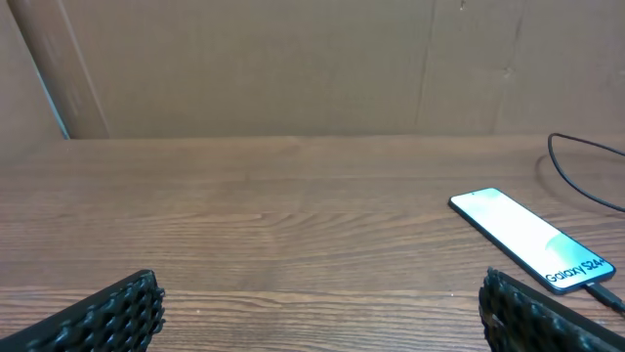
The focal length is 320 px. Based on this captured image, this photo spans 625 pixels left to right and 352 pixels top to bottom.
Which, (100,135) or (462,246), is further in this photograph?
(100,135)

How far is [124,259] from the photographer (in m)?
0.348

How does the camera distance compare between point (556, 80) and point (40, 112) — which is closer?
point (556, 80)

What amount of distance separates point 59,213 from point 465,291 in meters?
0.511

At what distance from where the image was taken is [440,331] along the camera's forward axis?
261 mm

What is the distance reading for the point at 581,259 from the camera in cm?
31.1

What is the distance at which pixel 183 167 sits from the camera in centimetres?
53.1

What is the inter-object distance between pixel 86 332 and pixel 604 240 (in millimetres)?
466

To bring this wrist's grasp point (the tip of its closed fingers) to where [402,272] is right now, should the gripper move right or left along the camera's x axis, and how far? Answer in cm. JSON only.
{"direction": "right", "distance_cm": 9.1}

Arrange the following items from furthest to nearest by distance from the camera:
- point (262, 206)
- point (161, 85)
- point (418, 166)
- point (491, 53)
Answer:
point (161, 85)
point (491, 53)
point (418, 166)
point (262, 206)

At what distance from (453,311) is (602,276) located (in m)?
0.151

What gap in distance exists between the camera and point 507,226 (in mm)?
361

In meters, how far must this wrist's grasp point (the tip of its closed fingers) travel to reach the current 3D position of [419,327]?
0.215

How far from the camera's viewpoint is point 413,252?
1.119ft

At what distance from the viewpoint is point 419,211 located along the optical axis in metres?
0.403

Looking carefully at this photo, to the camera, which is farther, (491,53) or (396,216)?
(491,53)

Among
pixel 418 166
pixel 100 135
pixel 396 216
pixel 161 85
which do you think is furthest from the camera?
pixel 100 135

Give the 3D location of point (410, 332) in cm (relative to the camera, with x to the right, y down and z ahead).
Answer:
(8.1, 13.0, 26.2)

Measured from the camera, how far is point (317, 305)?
0.943 ft

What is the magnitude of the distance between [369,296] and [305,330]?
67 mm

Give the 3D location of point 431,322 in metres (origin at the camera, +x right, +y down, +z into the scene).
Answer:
(0.101, 0.124, 0.269)

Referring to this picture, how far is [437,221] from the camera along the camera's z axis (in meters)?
0.386

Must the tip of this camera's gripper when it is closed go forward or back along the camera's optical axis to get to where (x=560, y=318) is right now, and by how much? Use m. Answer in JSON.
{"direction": "back", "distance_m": 0.030}

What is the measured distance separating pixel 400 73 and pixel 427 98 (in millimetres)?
69

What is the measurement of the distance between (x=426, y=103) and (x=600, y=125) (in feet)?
1.098

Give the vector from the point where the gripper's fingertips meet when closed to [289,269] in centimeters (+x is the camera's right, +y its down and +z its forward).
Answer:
(-2.4, 6.2, 23.2)

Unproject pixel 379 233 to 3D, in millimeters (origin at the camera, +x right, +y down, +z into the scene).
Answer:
(77, 66, 372)
